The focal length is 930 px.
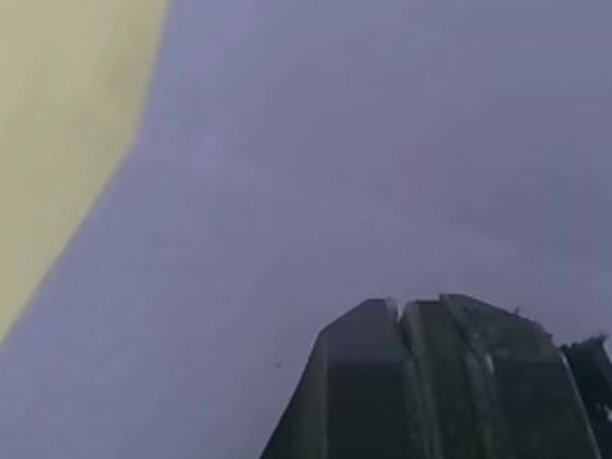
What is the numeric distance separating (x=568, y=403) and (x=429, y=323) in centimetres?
1.3

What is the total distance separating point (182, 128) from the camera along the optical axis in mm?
118

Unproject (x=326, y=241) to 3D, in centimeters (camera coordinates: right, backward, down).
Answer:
(0.2, -10.5, 0.1)

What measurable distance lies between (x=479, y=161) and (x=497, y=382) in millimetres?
43

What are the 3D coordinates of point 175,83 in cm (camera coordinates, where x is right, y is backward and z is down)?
(-1.7, -12.2, -1.9)

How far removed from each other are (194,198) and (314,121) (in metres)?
0.017

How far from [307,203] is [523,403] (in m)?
0.048

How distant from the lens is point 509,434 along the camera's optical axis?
0.064 meters

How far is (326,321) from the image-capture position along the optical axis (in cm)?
9.6

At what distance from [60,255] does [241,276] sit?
24 millimetres

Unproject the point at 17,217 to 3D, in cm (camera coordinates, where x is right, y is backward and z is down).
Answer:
(-3.6, -11.9, -0.1)

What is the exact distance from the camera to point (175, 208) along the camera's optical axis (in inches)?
4.36

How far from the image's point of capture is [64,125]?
12.7cm

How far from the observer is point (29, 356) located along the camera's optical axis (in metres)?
0.102

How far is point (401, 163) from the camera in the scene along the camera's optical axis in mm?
108

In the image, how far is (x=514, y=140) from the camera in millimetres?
105

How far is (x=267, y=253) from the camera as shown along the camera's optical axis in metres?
0.105

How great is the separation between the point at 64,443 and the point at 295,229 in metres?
0.034
